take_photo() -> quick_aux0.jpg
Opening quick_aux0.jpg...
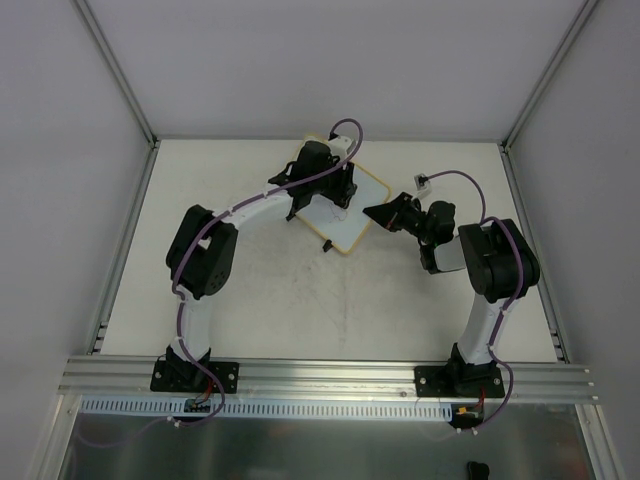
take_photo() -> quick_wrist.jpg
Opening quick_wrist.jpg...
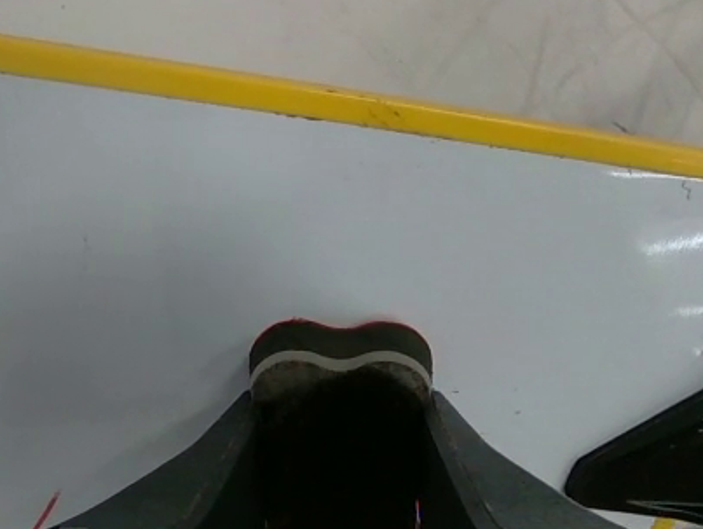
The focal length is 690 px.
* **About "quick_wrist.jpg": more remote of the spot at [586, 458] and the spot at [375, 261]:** The spot at [586, 458].
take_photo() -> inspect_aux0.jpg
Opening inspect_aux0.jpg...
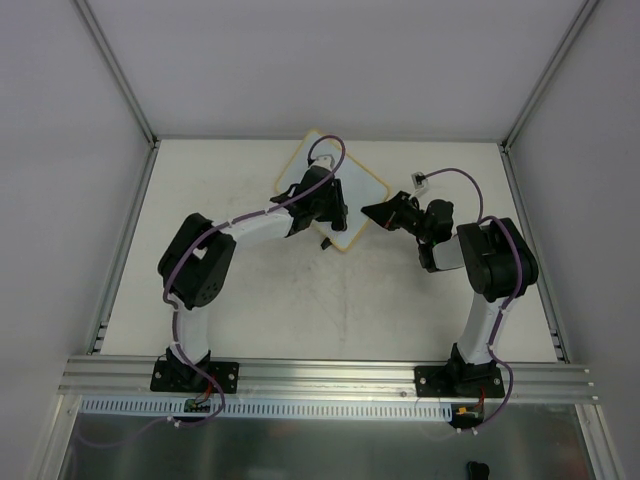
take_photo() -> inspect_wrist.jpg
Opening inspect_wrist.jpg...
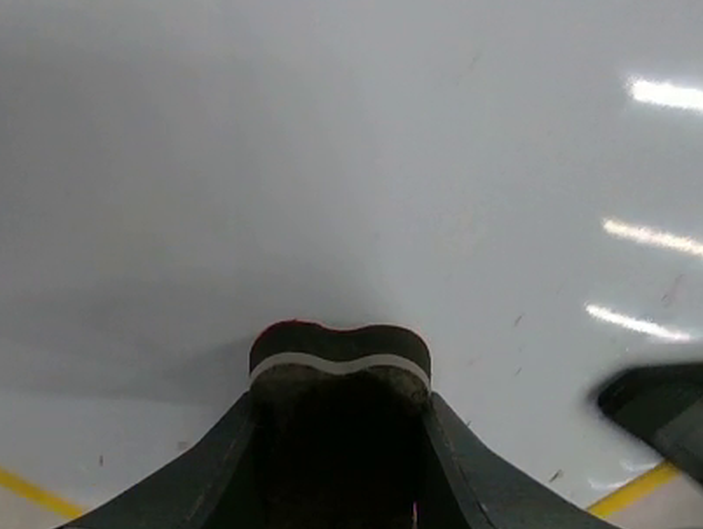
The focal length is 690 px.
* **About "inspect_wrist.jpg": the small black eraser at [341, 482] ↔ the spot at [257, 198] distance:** 5.7 cm.
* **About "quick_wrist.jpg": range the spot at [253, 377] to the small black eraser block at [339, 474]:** 2.7 cm.
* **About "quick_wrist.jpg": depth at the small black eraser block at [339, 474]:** 13.6 cm.
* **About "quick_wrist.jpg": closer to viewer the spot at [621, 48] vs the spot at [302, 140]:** The spot at [302, 140].
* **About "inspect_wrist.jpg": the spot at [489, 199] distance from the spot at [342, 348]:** 3.8 cm.
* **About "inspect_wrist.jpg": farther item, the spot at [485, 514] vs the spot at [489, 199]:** The spot at [489, 199].
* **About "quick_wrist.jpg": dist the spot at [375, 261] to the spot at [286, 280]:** 1.7 cm.
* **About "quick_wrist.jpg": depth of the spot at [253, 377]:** 13.3 cm.
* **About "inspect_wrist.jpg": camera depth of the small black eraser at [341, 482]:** 13.2 cm.
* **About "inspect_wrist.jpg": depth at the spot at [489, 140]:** 11.6 cm.
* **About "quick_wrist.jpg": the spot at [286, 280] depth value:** 13.2 cm.
